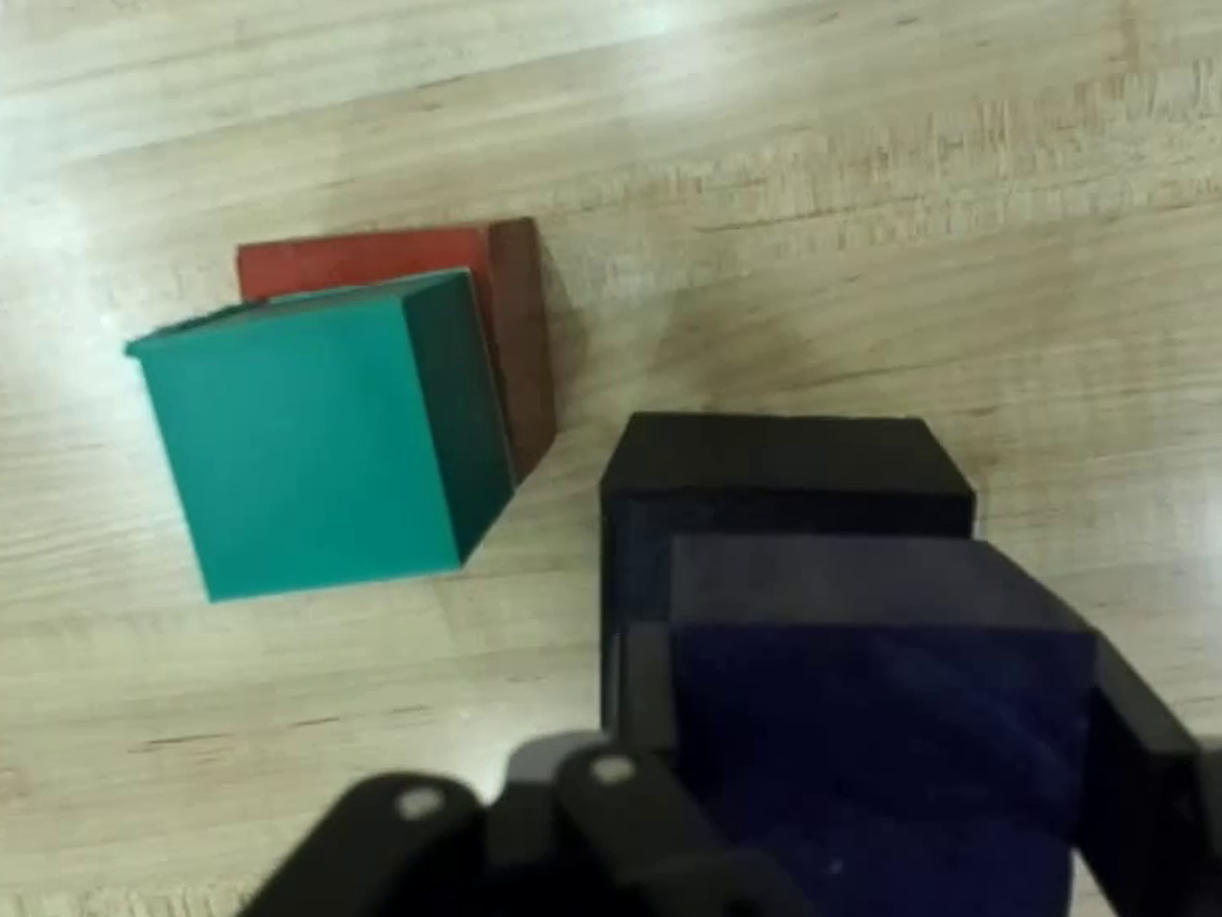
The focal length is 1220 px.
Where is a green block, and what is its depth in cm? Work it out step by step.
Position in the image: (321, 391)
Edges: (297, 296), (354, 580)
Size in the image = √((354 - 297)² + (580 - 296)²) = 290 px
True size ≈ 4.5 cm
Distance = focal length · true size / size in the image = 1220 · 4.5 / 290 = 18.9 cm
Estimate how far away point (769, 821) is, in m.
0.15
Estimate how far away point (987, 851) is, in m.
0.15
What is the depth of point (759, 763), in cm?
15.1
